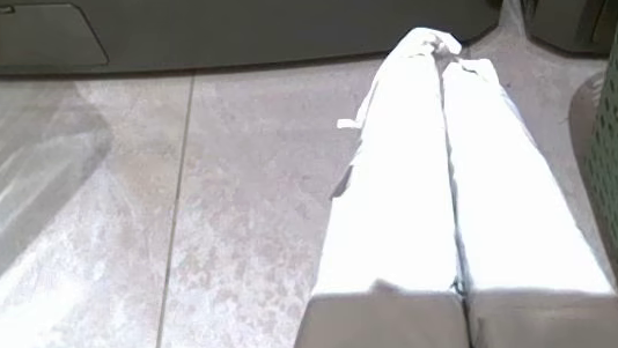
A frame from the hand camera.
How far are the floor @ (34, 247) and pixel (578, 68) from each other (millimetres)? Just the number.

651

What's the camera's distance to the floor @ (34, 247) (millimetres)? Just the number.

843

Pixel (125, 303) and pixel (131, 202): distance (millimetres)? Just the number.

115

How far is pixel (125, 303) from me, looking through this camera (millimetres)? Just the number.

804

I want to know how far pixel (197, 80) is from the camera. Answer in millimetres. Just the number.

923

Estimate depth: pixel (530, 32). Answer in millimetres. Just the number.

888

